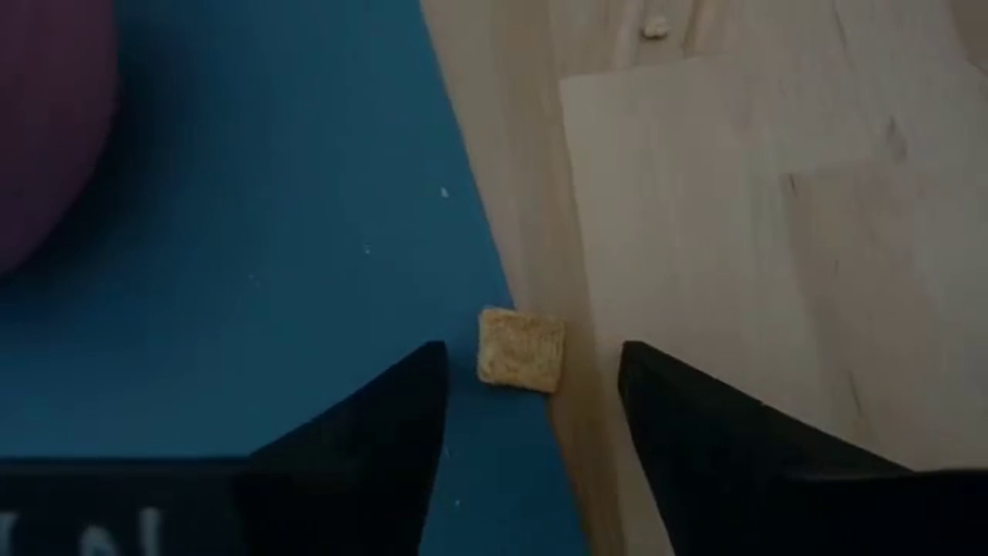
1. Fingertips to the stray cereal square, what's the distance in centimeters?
0.9 centimetres
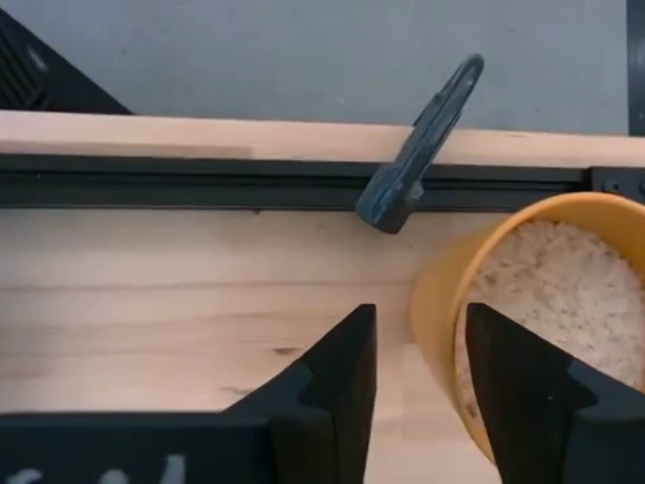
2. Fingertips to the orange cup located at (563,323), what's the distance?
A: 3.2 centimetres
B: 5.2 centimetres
B
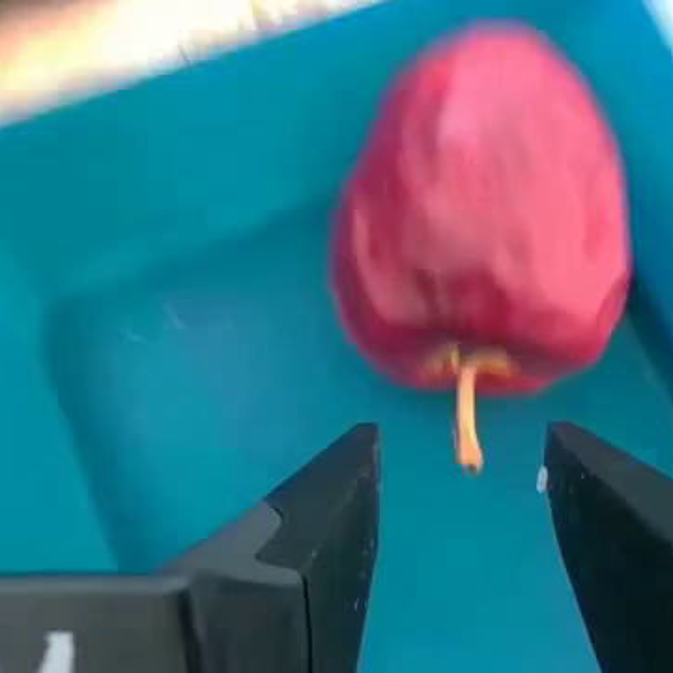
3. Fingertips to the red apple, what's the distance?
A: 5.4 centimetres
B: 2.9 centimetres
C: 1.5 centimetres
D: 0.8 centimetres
A
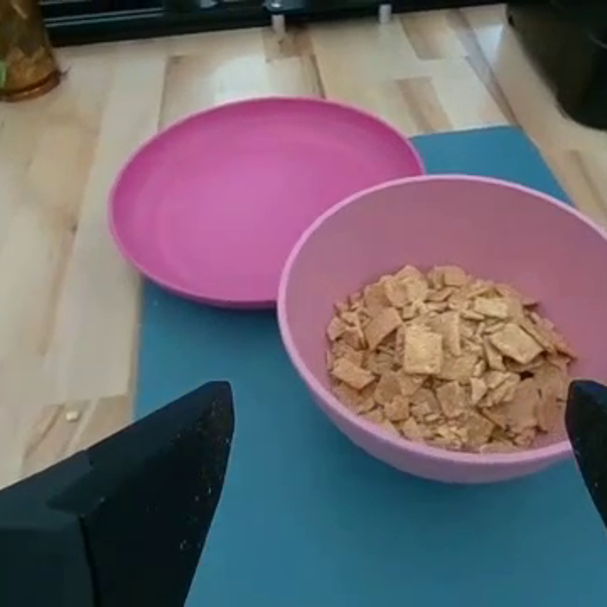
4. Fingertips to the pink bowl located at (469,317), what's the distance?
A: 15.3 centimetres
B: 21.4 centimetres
A
